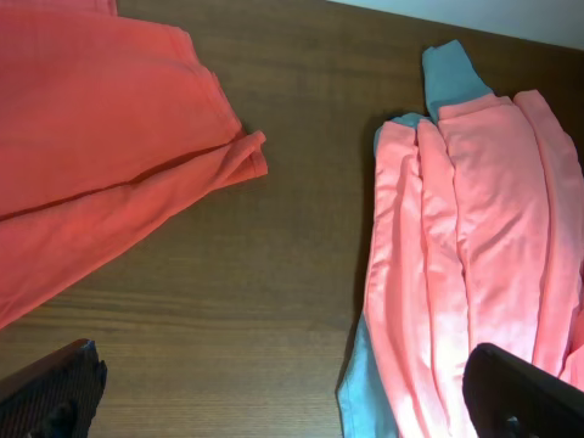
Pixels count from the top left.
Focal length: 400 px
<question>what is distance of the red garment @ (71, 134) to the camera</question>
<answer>About 402 mm</answer>
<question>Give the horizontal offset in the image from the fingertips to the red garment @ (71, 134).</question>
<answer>219 mm to the left</answer>
